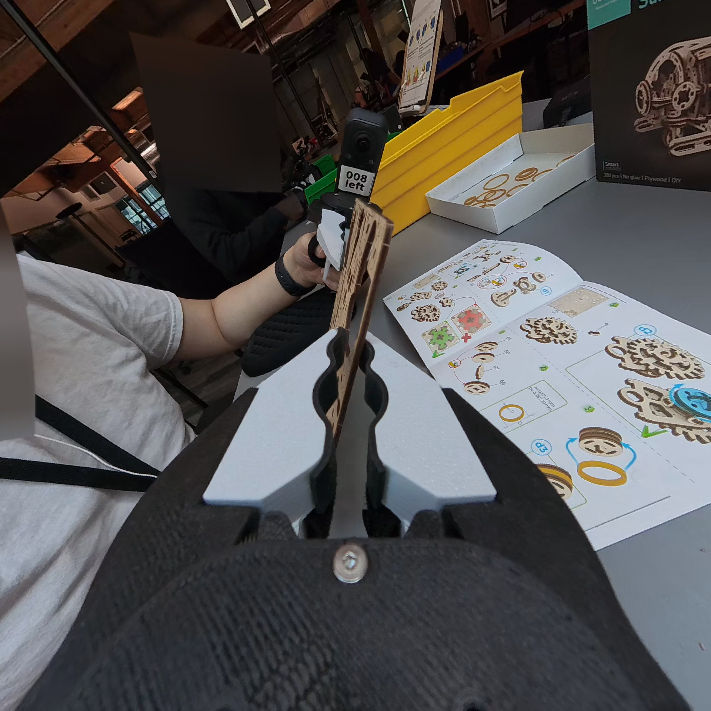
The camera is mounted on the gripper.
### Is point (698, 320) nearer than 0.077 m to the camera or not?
No.

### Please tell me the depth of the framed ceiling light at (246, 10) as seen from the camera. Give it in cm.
195

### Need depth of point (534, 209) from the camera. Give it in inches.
13

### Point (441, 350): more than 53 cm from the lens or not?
No.

